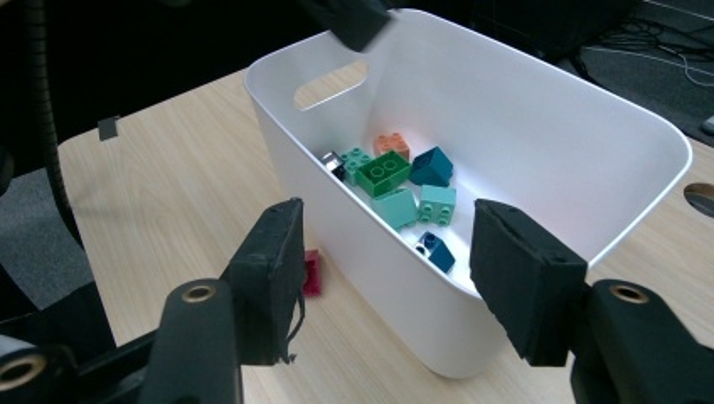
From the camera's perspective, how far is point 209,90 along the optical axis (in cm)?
52.6

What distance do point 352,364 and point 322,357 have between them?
0.078ft

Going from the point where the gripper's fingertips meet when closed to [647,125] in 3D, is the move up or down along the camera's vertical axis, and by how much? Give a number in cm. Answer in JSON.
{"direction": "up", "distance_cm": 5.3}

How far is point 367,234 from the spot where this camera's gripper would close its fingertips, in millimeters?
89

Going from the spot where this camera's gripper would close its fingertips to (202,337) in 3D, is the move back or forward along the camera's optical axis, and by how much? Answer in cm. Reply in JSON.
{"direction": "back", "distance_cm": 5.3}

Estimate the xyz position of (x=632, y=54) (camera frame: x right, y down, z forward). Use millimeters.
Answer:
(1296, -690, 1705)

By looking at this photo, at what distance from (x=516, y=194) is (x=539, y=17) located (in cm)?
156.0

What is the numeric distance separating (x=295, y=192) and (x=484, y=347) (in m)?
0.18

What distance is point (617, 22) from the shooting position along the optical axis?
5.916ft

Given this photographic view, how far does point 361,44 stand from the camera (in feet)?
0.53

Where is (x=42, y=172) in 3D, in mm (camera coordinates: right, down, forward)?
(-1142, -105, 1323)

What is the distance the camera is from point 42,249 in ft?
3.64

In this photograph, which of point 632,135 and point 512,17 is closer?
point 632,135

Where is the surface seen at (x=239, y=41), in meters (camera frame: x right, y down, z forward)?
(-0.341, -0.470, 1.069)

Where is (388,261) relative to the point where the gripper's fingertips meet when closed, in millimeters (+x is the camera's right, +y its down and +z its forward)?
(9, 26, 88)

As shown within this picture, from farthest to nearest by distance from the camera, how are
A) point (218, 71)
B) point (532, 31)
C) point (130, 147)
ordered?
point (532, 31) → point (218, 71) → point (130, 147)

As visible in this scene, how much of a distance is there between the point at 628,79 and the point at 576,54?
24.3cm

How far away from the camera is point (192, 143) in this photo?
451 mm

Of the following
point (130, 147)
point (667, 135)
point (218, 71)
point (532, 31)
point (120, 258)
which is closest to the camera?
point (667, 135)

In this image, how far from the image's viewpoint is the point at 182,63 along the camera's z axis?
40.33 inches

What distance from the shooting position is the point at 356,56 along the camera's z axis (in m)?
0.33

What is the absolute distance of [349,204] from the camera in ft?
0.65

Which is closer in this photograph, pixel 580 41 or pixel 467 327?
pixel 467 327

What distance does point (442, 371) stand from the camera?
0.24 metres

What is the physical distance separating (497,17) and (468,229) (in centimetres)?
168.1

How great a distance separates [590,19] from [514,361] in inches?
71.17
